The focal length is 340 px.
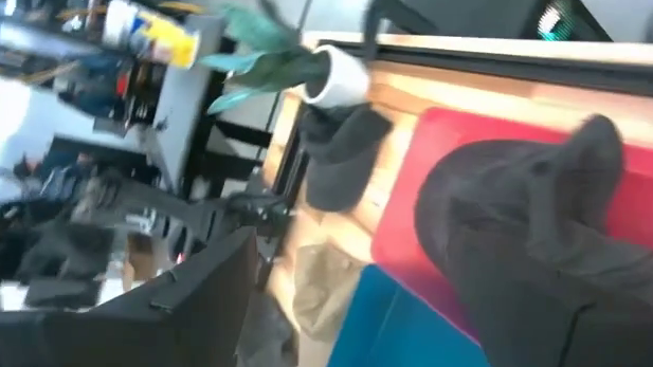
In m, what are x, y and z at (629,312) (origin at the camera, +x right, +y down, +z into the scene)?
(0.052, 0.022, 0.059)

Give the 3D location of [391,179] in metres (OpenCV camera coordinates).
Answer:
(0.091, -0.006, 0.488)

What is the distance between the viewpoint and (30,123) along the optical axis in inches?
151.74

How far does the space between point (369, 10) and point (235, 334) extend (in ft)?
1.713

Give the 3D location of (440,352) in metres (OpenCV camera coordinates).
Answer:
(0.129, 0.190, 0.385)

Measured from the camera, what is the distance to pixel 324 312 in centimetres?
46.5

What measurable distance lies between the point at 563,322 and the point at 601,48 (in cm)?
34.2

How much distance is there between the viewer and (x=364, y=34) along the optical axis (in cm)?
51.5

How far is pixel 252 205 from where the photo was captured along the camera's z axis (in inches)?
26.39

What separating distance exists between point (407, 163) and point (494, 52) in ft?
0.506

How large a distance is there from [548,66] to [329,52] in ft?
0.994

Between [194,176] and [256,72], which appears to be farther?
[194,176]

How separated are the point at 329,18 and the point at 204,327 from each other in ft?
8.154

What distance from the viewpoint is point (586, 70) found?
0.999 ft

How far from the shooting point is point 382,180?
501mm

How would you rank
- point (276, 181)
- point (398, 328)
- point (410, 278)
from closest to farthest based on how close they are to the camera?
point (410, 278)
point (398, 328)
point (276, 181)

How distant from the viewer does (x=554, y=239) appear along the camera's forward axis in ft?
0.670

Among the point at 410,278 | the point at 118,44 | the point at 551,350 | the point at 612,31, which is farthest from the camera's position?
the point at 612,31

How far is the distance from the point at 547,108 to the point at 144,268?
16.753 feet

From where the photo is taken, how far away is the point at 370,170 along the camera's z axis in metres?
0.521

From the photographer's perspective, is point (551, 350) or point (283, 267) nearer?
point (551, 350)

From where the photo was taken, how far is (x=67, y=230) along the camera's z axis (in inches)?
13.31

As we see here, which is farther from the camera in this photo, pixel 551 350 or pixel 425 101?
pixel 425 101
